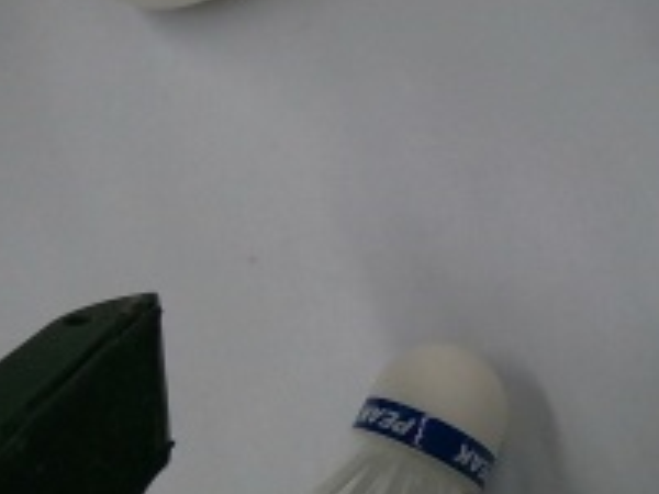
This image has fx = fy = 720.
What depth would a depth sensor at the camera report for the surface at (232, 205)? Roughly is fine. Tell me briefly. It's about 17 cm away.
What depth would a depth sensor at the camera report for the surface at (482, 449)? Roughly is fine. Tell me briefly. It's about 12 cm away.
What depth would a depth sensor at the camera report for the surface at (495, 400)? Roughly is fine. Tell me briefly. It's about 13 cm away.
